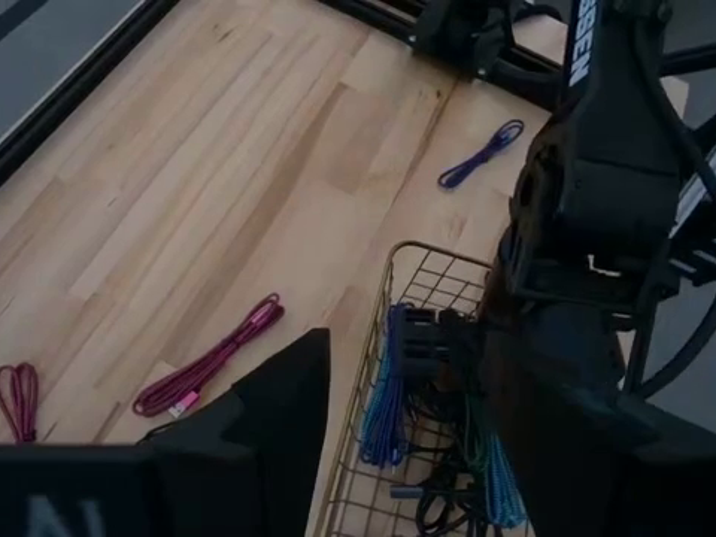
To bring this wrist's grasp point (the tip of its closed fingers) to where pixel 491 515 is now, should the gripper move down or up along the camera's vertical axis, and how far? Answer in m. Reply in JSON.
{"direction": "down", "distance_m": 0.186}

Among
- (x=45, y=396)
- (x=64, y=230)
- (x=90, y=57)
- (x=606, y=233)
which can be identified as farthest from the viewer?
(x=90, y=57)

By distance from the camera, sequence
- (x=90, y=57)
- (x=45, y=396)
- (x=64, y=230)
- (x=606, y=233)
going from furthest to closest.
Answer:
1. (x=90, y=57)
2. (x=64, y=230)
3. (x=45, y=396)
4. (x=606, y=233)

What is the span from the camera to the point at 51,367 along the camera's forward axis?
0.473 m

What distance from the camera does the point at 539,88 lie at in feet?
2.220

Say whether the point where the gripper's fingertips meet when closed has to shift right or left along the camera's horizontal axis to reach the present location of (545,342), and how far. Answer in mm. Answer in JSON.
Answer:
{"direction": "right", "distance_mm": 85}

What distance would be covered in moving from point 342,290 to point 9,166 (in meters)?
0.390

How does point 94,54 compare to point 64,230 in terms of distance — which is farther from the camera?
point 94,54

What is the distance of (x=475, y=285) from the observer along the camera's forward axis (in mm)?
552

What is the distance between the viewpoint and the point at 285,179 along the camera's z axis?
58.5cm

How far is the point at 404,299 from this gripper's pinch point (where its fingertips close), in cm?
44.4

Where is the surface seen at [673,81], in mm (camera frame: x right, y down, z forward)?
(506, -300, 754)

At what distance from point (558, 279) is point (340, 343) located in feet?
0.992

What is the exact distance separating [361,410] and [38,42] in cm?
179.5

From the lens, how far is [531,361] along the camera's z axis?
87mm

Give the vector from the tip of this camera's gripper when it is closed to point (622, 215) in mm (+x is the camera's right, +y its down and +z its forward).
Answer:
(117, -46, 124)

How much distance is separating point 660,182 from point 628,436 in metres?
0.222

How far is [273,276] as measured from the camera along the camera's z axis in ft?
1.765

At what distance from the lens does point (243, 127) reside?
1.988 feet

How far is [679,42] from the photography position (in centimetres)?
204.3

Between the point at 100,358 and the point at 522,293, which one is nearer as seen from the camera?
the point at 522,293

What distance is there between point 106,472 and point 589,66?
11.11 inches

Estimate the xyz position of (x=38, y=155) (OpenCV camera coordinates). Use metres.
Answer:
(-0.362, -0.128, 0.554)

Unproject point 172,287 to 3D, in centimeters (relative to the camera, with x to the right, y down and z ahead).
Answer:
(-19.7, 2.0, 51.8)

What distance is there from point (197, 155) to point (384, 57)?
298 mm

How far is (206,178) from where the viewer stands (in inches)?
22.51

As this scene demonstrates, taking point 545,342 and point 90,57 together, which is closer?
point 545,342
